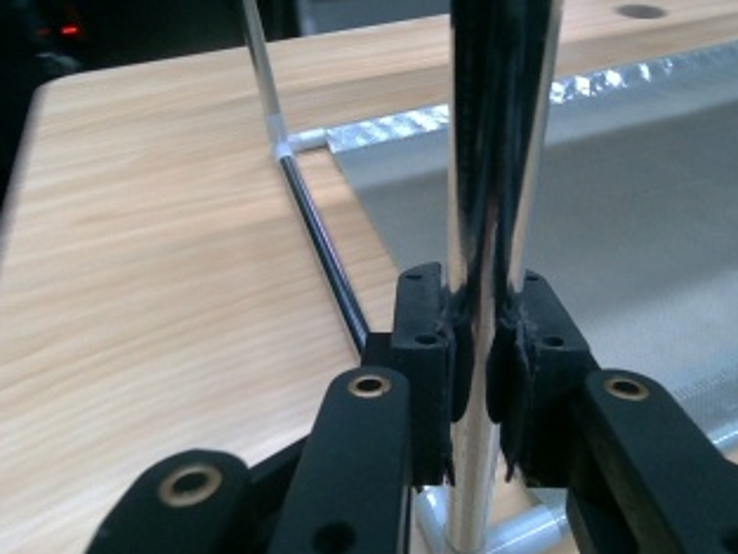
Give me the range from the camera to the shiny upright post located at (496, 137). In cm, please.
6.6 cm.
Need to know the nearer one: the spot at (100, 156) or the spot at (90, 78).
The spot at (100, 156).
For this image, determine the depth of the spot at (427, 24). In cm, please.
50.6 cm.
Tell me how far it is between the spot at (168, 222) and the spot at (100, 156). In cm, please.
10.2 cm.
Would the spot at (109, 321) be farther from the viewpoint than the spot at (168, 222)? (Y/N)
N.
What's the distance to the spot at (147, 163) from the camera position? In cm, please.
33.5 cm.
